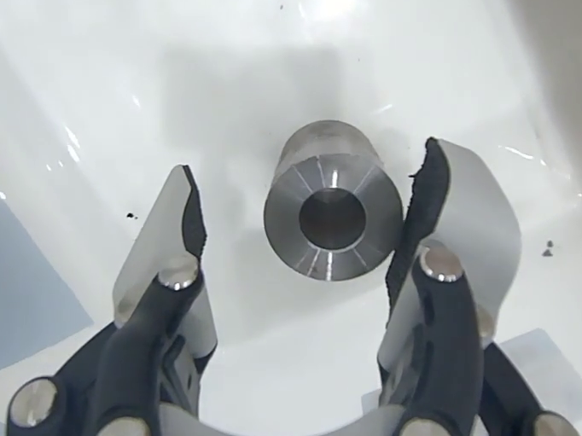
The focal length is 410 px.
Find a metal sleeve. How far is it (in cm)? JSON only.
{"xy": [332, 214], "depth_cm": 10.5}
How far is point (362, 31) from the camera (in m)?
0.14
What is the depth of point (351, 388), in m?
0.18
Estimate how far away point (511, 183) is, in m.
0.15
